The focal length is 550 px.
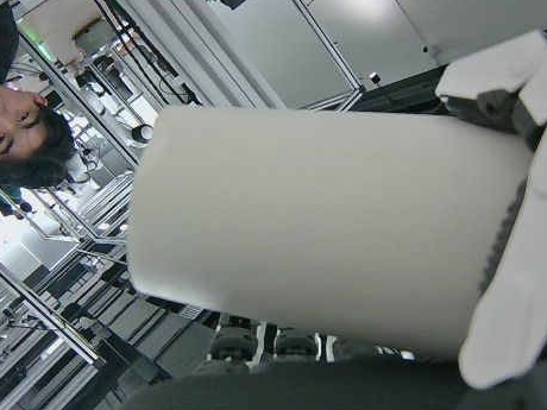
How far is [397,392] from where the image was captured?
110 millimetres

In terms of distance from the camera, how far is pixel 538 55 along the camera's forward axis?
0.373 feet

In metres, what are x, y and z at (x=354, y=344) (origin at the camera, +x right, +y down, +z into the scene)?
(0.023, 0.039, 0.156)

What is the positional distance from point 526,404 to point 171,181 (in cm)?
9.2

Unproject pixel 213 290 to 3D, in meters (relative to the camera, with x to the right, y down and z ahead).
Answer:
(-0.015, 0.022, 0.140)

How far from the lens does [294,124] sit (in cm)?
13.9

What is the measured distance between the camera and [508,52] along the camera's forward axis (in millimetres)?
122

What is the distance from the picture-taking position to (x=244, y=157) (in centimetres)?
13.5

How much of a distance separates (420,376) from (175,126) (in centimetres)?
8.6

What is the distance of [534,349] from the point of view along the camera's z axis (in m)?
0.087

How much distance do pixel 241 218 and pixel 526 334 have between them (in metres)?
0.067

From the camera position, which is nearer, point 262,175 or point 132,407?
point 132,407

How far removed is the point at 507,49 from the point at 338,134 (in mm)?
43

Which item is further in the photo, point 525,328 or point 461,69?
point 461,69

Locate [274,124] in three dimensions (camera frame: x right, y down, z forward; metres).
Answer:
(0.000, -0.021, 0.140)

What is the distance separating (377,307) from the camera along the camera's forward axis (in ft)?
0.414

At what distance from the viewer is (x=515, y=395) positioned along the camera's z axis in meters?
0.085

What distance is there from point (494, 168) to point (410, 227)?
0.076 ft

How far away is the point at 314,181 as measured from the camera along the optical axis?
128 millimetres

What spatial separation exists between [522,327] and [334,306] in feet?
0.160
